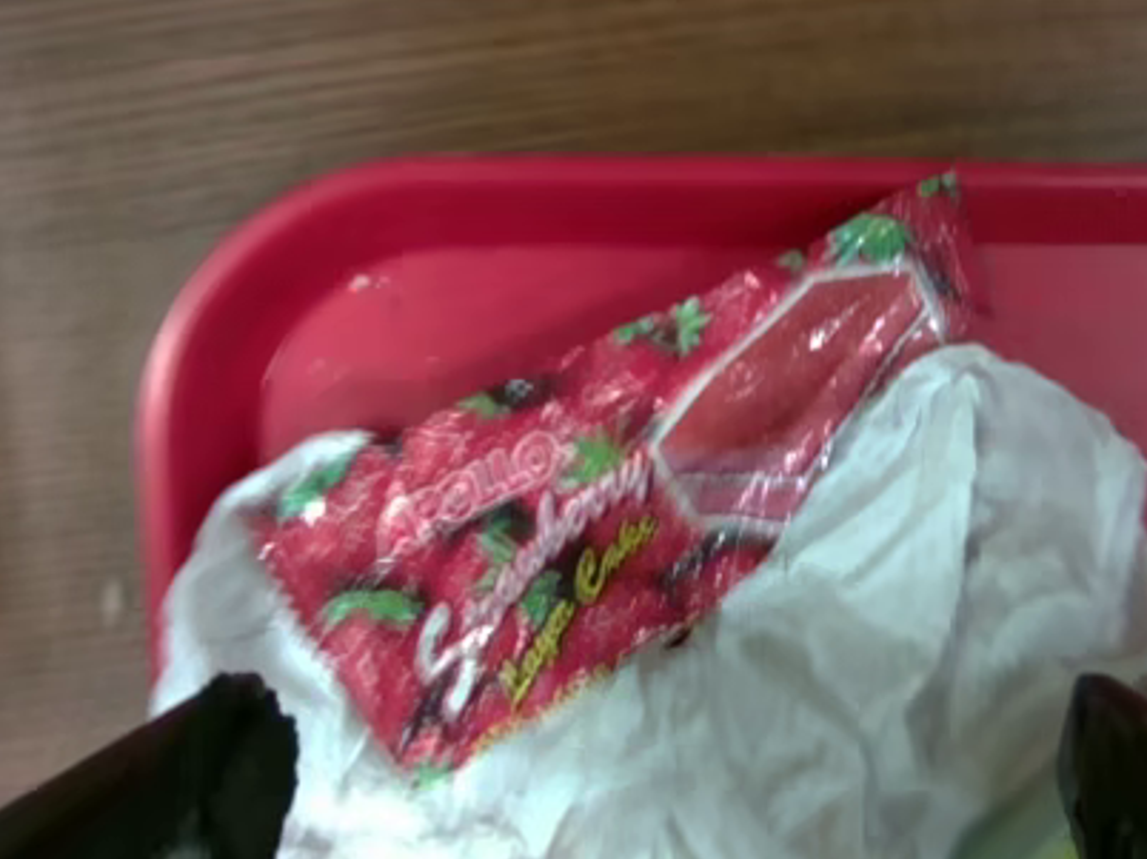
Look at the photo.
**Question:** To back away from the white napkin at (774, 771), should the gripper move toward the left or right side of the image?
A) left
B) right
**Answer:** A

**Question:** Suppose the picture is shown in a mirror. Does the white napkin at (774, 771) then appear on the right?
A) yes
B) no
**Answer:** B

